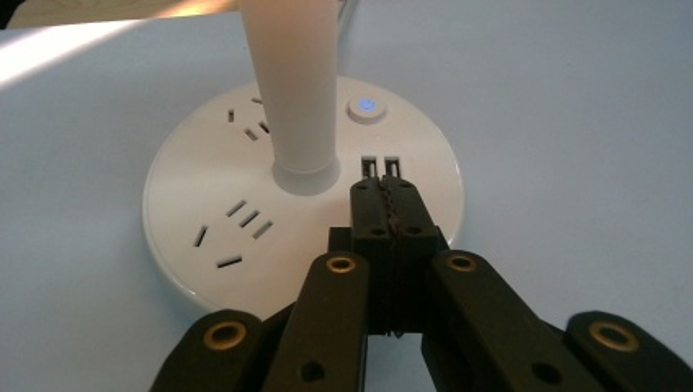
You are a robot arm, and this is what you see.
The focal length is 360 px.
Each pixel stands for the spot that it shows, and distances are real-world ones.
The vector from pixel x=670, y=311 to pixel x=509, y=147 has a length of four inches.
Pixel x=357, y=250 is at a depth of three inches.
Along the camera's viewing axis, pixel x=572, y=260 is six inches out.
